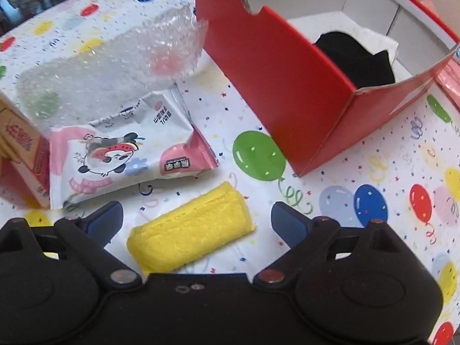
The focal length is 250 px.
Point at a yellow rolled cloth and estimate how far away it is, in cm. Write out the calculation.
Position in the image: (191, 235)
Edge pixels: (177, 207), (202, 257)
Span in the image = sqrt((202 - 177)^2 + (257 - 207)^2) = 56 px
Real span: about 4.0 cm
Distance = focal length * real span / span in the image = 250 * 4.0 / 56 = 17.9 cm
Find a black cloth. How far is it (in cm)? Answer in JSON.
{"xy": [356, 61], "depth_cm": 20.5}
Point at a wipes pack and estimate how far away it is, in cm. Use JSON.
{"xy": [126, 153], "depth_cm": 18.3}
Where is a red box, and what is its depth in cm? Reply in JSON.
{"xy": [271, 68], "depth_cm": 17.6}
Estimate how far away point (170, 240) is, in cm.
16.2
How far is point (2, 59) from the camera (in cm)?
33.2
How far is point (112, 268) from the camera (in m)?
0.059
